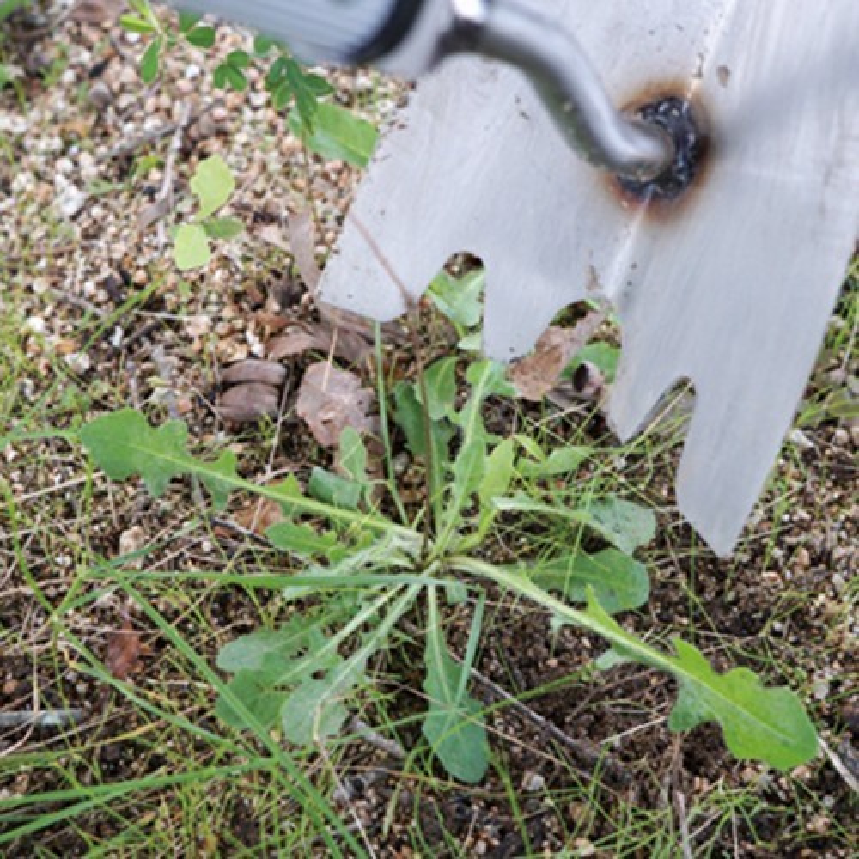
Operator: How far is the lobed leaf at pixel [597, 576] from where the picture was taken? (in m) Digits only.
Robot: 0.644
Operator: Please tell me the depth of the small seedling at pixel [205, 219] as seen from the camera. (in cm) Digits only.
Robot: 73.4
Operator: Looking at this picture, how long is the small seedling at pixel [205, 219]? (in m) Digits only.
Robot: 0.041
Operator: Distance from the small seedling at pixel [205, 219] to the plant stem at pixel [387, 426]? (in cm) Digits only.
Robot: 10.8
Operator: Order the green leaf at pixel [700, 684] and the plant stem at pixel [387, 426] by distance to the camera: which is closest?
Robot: green leaf
